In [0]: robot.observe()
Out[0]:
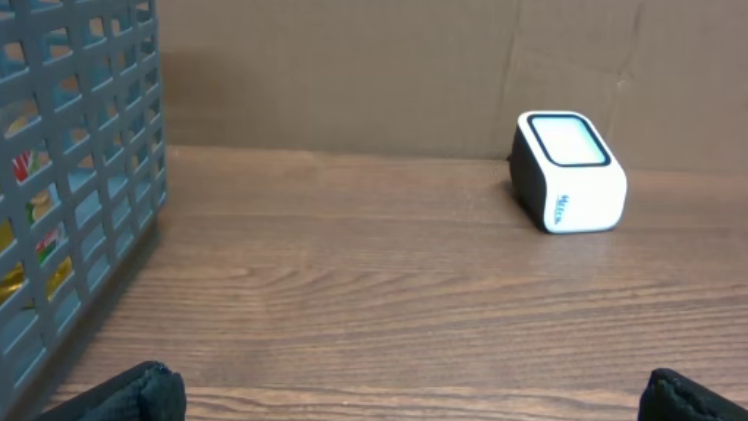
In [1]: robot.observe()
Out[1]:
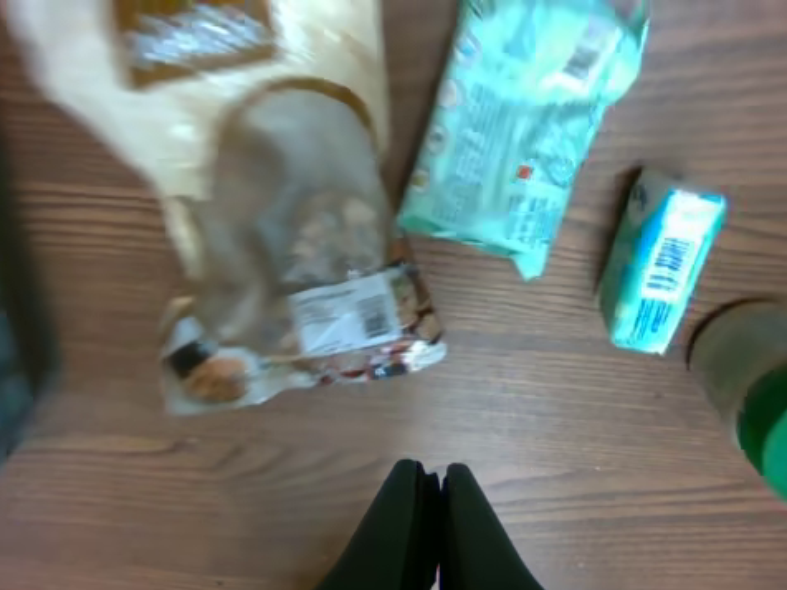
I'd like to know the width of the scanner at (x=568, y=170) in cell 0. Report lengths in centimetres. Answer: Just about 11.5 centimeters.
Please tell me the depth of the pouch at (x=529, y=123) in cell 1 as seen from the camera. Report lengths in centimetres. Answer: Approximately 23.0 centimeters.
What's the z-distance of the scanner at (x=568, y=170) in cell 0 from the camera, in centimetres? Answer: Roughly 46.1 centimeters.
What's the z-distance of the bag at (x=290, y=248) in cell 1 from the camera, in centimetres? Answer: Depth: 24.7 centimeters.
